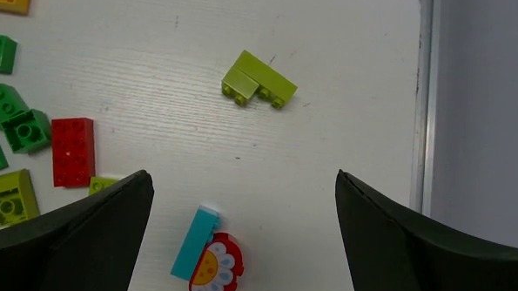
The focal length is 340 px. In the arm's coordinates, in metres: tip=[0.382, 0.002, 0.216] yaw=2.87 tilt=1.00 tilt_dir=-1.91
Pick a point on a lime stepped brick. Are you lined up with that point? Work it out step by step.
Lime stepped brick: pixel (258, 79)
Going straight down, the gripper lands at: (229, 177)
Gap right in the image ≈ 0.024 m
Gap up in the image ≈ 0.094 m
Image right, in the arm's axes = (cos(yaw), sin(yaw)) = (cos(2.87), sin(2.87)) = (-0.963, 0.268)
Image up, in the arm's axes = (-sin(yaw), cos(yaw)) = (-0.268, -0.963)
Move = gap right × image right + gap up × image up = 0.024 × (-0.963, 0.268) + 0.094 × (-0.268, -0.963) = (-0.048, -0.084) m
Target = tip + move = (0.382, 0.002) + (-0.048, -0.084) = (0.334, -0.082) m
Distance to move = √((-0.048)² + (-0.084)²) = 0.097 m
Lined up (within 0.02 m)? 0.097 ≥ 0.02, so no
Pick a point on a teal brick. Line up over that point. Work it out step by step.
Teal brick: pixel (195, 242)
Going straight down, the gripper lands at: (229, 177)
Gap right in the image ≈ -0.031 m
Gap up in the image ≈ -0.059 m
Image right, in the arm's axes = (cos(yaw), sin(yaw)) = (cos(2.87), sin(2.87)) = (-0.963, 0.268)
Image up, in the arm's axes = (-sin(yaw), cos(yaw)) = (-0.268, -0.963)
Move = gap right × image right + gap up × image up = -0.031 × (-0.963, 0.268) + (-0.059) × (-0.268, -0.963) = (0.046, 0.049) m
Target = tip + move = (0.382, 0.002) + (0.046, 0.049) = (0.428, 0.051) m
Distance to move = √(0.046² + 0.049²) = 0.067 m
Lined up to begin with (within 0.02 m)? 0.067 ≥ 0.02, so no
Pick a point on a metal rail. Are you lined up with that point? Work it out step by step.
Metal rail: pixel (427, 57)
Going straight down, the gripper lands at: (229, 177)
Gap right in the image ≈ 0.226 m
Gap up in the image ≈ 0.141 m
Image right, in the arm's axes = (cos(yaw), sin(yaw)) = (cos(2.87), sin(2.87)) = (-0.963, 0.268)
Image up, in the arm's axes = (-sin(yaw), cos(yaw)) = (-0.268, -0.963)
Move = gap right × image right + gap up × image up = 0.226 × (-0.963, 0.268) + 0.141 × (-0.268, -0.963) = (-0.255, -0.075) m
Target = tip + move = (0.382, 0.002) + (-0.255, -0.075) = (0.127, -0.073) m
Distance to move = √((-0.255)² + (-0.075)²) = 0.266 m
Lined up (within 0.02 m)? 0.266 ≥ 0.02, so no
